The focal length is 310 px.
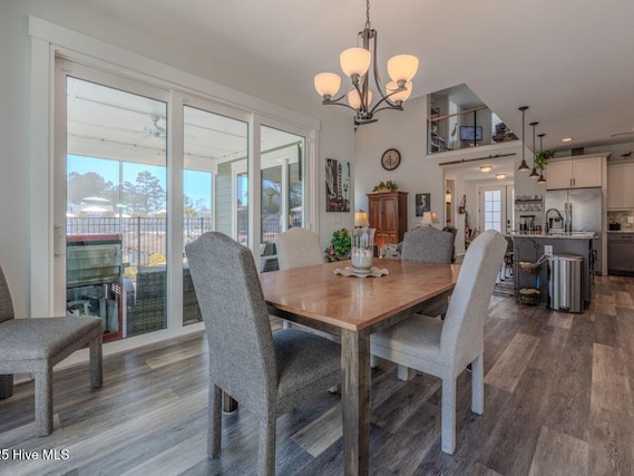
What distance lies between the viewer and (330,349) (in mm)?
1464

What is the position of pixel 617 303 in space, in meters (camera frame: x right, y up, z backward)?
(3.92, -0.86, -4.02)

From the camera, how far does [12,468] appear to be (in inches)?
55.2

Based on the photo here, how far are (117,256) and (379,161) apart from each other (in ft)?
22.4

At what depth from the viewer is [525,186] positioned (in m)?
6.60

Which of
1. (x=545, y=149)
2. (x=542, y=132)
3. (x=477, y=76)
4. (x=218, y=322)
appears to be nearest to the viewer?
(x=218, y=322)

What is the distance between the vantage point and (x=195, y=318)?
3.15m

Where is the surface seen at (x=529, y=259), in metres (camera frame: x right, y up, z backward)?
(2.89, -0.29, -4.21)

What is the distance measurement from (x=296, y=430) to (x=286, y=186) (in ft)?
9.65

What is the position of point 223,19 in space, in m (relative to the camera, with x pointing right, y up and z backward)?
(-0.74, 1.74, -2.51)

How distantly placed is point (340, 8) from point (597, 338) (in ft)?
11.9

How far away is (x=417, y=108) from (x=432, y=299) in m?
7.09

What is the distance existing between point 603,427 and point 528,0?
2703 millimetres

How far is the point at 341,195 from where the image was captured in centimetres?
463

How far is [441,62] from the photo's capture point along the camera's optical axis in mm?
3035

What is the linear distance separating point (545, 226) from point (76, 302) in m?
7.61

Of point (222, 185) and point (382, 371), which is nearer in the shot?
point (382, 371)

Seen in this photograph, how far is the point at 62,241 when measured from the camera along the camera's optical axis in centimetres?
234

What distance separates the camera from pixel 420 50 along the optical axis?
2840 mm

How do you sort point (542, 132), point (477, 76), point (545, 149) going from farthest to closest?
point (545, 149)
point (542, 132)
point (477, 76)

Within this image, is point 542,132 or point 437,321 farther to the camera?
point 542,132

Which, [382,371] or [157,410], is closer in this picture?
[157,410]

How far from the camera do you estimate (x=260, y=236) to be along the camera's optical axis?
141 inches
